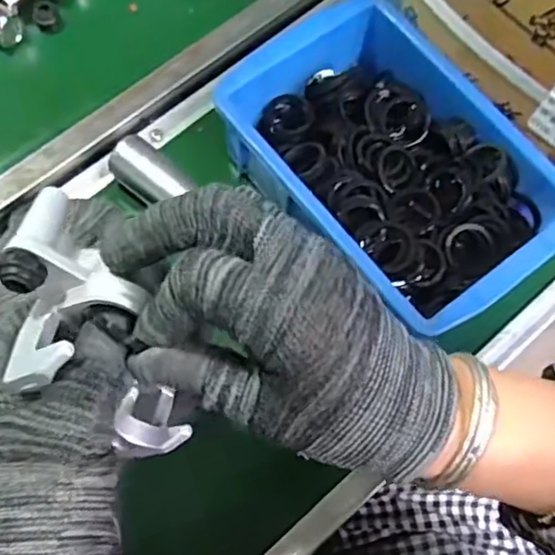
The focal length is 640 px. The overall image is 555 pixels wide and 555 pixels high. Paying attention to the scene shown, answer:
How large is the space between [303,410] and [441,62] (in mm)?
287

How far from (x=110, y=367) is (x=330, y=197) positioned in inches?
8.28

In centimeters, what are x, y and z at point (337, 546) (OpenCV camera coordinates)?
(4.5, 20.1, 46.2)

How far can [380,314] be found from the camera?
0.243 metres

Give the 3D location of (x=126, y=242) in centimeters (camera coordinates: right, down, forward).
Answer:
(-5.7, -1.3, 24.2)

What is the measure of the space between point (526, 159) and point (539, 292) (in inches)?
3.44

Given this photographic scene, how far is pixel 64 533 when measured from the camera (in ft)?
0.691

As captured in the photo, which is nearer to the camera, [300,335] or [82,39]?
[300,335]

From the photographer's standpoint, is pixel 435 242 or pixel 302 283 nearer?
pixel 302 283

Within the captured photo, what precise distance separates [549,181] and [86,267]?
0.289 metres

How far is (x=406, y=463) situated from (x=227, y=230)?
111 mm

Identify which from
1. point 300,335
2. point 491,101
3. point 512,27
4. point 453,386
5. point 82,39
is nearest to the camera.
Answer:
point 300,335

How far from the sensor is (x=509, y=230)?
1.313ft

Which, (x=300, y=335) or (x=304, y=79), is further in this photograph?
(x=304, y=79)

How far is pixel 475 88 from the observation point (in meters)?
0.420

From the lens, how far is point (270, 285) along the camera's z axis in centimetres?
21.8

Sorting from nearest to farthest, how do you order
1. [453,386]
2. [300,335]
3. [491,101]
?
[300,335] → [453,386] → [491,101]

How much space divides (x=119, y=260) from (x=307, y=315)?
7.9cm

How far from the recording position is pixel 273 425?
0.236m

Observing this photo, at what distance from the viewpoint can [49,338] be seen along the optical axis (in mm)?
252

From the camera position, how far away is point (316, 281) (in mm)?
221

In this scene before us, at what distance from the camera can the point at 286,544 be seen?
1.174 ft

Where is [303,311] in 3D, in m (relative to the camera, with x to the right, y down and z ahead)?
(0.008, 0.012, 0.212)
